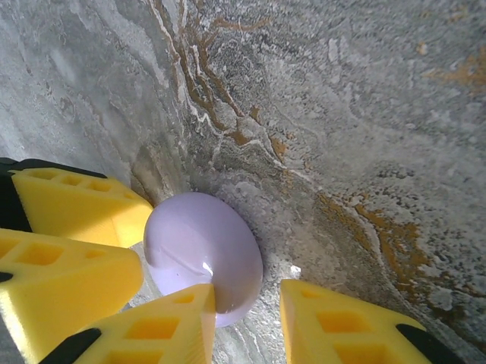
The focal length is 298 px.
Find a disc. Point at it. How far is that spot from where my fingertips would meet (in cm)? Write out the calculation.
Where the fingertips would meet: pixel (247, 293), depth ≈ 9.4 cm
Disc: pixel (201, 254), depth ≈ 9.5 cm
Ahead = object depth - fingertip depth = 9.5 - 9.4 = 0.1 cm
Right of the fingertips ≈ -1.5 cm
Down from the fingertips ≈ -1.2 cm
Distance = sqrt(ahead^2 + right^2 + down^2) = sqrt(0.1^2 + (-1.5)^2 + (-1.2)^2) = 1.9 cm
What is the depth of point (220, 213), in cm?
10.0
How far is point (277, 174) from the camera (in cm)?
9.0
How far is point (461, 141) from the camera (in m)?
0.058
